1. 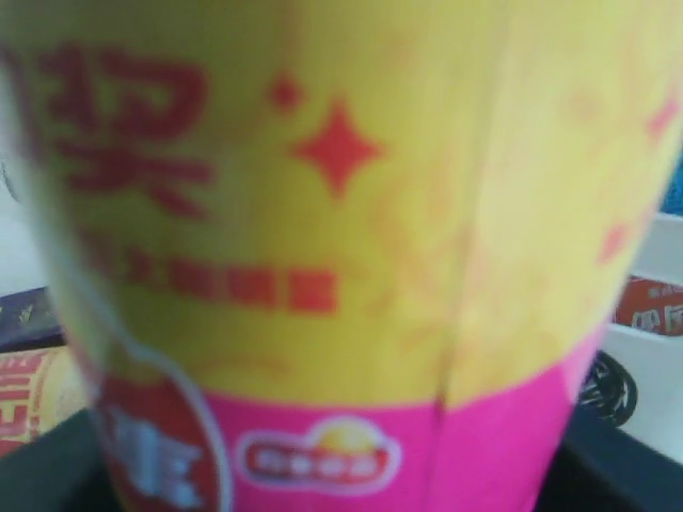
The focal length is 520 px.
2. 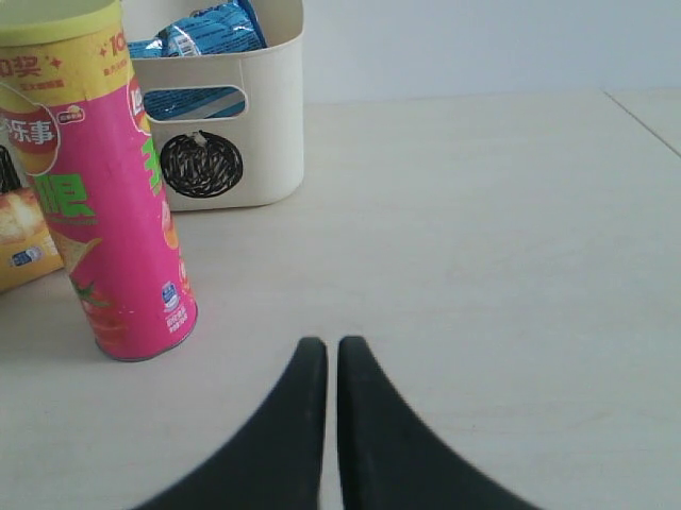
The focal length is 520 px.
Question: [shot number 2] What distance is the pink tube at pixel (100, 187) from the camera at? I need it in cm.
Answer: about 26.1 centimetres

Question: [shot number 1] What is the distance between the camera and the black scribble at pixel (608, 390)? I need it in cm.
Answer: about 20.6 centimetres

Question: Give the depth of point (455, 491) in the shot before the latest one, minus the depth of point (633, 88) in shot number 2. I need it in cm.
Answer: -59.1 centimetres

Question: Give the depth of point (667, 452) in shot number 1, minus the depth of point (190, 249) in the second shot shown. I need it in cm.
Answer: -21.1 centimetres

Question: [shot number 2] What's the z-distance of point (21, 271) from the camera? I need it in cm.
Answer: about 38.1 centimetres

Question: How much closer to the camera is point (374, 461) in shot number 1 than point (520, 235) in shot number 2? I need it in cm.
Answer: 36.6 centimetres

